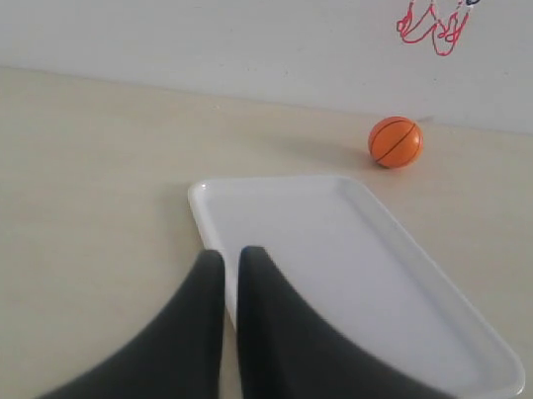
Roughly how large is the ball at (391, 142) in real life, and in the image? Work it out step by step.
True size: about 5.7 cm
Edge pixels: (369, 142), (422, 142)
Size in pixels = 422 - 369 = 53 px
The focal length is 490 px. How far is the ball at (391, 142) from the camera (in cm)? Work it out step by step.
Depth = focal length * true size / size in pixels = 490 * 5.7 / 53 = 52.7 cm
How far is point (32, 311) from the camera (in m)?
0.33
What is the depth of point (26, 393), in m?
0.28
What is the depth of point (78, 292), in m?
0.35
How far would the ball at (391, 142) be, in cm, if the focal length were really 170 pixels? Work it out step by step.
Depth = focal length * true size / size in pixels = 170 * 5.7 / 53 = 18.3 cm
